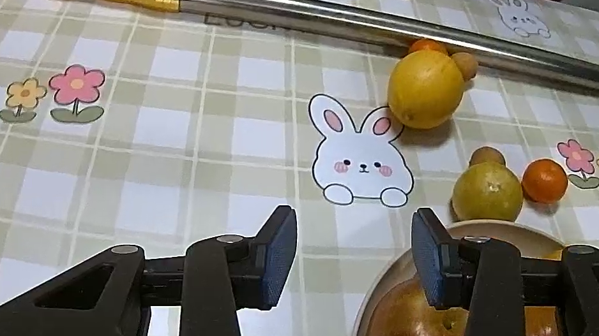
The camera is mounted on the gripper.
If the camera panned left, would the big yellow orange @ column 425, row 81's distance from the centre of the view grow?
Yes.

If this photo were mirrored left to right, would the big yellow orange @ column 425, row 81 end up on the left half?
Yes.

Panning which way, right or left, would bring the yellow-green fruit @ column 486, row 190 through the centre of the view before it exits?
Right.

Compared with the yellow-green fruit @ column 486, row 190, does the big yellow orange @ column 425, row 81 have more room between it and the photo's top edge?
No.

